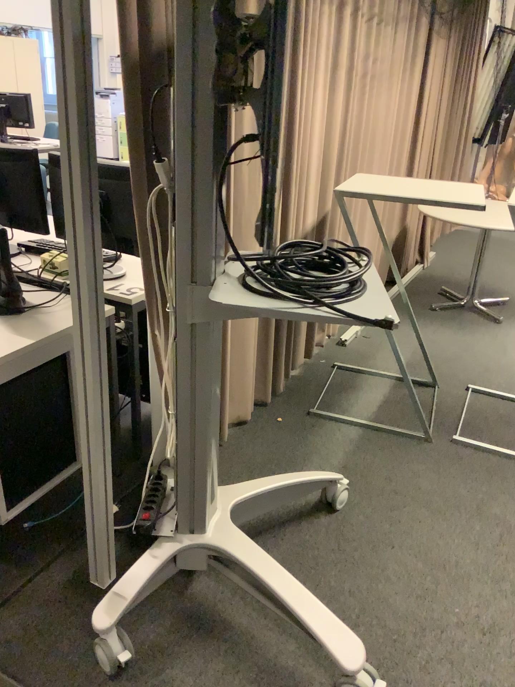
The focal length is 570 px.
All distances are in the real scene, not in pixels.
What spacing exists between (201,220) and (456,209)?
1413mm

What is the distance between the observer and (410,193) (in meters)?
2.44

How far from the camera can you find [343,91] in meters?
2.93

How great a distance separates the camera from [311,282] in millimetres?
1407

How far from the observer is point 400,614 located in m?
1.77

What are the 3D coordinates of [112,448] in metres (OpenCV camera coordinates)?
(-0.61, 0.47, 2.41)

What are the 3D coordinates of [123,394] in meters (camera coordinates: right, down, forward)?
(-0.56, 0.25, 2.42)

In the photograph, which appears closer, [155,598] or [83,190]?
[83,190]

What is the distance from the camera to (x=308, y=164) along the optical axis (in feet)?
8.85

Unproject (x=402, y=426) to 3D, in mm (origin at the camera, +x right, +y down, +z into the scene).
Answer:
(705, 438, 2756)

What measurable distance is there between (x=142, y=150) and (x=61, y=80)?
541 millimetres

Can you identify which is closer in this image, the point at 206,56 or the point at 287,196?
the point at 206,56

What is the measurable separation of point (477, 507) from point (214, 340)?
1.41 meters

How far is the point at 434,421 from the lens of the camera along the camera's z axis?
2.80 meters

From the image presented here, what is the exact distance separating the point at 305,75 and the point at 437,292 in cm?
264

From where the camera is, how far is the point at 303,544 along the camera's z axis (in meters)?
2.01

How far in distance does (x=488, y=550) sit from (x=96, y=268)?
1.70 m

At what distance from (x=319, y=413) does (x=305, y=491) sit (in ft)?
2.56

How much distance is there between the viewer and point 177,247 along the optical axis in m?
1.35

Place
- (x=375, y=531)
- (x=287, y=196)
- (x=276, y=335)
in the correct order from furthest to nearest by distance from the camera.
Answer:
(x=276, y=335) > (x=287, y=196) > (x=375, y=531)

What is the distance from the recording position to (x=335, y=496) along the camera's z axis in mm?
2184

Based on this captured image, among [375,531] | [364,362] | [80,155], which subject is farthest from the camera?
[364,362]
